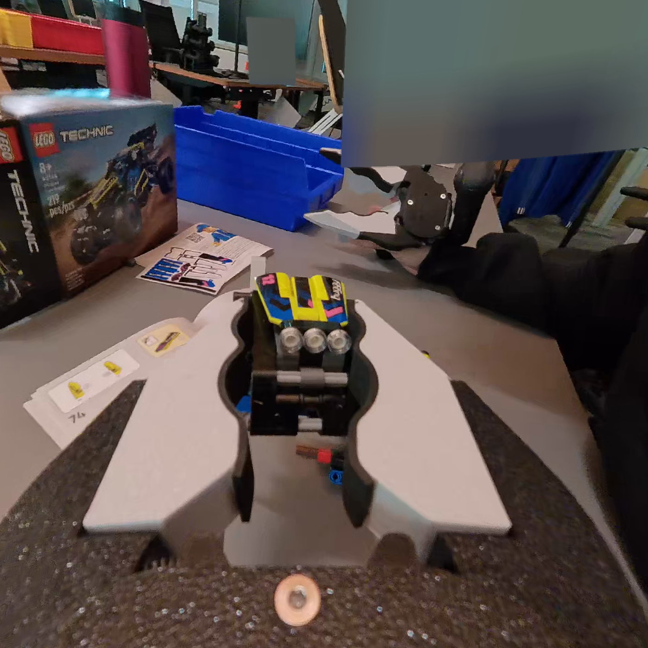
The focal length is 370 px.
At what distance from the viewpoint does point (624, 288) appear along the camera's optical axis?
1.272ft

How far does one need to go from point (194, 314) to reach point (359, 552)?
241 mm

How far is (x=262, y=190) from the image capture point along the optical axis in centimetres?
53.0

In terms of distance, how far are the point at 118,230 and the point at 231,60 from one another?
5.863m

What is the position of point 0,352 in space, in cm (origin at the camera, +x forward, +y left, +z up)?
(25.4, 23.6, -2.1)

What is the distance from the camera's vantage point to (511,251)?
447 millimetres

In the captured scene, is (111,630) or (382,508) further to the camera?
(382,508)

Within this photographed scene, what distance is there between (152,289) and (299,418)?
0.292 m

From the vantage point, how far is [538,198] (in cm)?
249.9

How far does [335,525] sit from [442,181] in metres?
1.163

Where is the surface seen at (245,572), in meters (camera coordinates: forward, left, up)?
(0.050, 0.011, -0.035)

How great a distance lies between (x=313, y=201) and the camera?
0.541m

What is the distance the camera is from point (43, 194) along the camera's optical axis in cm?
26.8

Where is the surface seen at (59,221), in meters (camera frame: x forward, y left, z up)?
(0.288, 0.212, 0.081)

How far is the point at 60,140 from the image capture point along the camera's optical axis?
0.891 feet

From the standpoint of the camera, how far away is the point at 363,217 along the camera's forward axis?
42.4 centimetres

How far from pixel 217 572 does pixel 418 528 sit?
3.4 cm

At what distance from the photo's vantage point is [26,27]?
57.80 inches

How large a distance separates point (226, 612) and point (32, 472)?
21.3 centimetres
